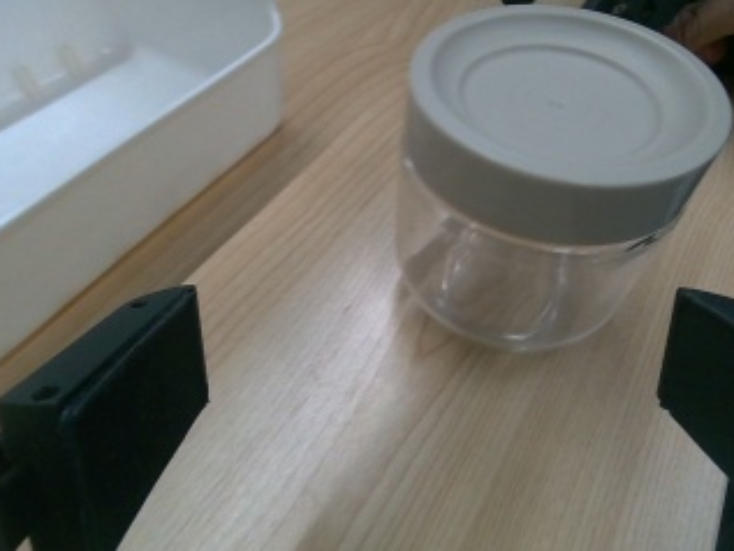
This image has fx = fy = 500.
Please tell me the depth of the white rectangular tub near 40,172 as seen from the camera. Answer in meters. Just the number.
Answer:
0.238
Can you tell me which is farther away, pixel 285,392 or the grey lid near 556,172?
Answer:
pixel 285,392
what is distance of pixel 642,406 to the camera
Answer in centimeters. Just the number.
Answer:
16.2
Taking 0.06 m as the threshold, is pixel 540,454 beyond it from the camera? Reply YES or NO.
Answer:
YES
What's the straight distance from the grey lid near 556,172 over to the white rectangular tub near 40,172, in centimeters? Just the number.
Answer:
23.4
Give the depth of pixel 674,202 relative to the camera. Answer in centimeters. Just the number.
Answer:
11.5
